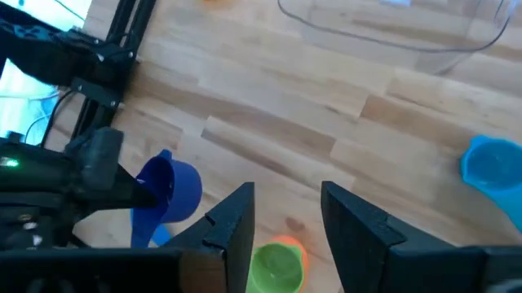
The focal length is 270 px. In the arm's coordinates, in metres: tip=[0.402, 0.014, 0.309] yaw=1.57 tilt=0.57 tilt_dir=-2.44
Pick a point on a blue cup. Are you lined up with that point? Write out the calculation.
Blue cup: at (492, 158)
Spot straight below the gripper: (353, 172)
Error right in the picture: about 0.168 m
Error up in the picture: about 0.021 m
Picture right, in the arm's axes = (cos(yaw), sin(yaw)) = (cos(1.57), sin(1.57)) = (0.001, 1.000)
Picture up, in the arm's axes = (-sin(yaw), cos(yaw)) = (-1.000, 0.001)
Move = error right * picture right + error up * picture up = 0.168 * (0.001, 1.000) + 0.021 * (-1.000, 0.001) = (-0.021, 0.168) m
Goal = tip + move = (0.402, 0.014) + (-0.021, 0.168) = (0.381, 0.182) m
Distance to move = sqrt((-0.021)^2 + 0.168^2) = 0.169 m
Lined up (within 0.02 m)? 0.169 >= 0.02, so no
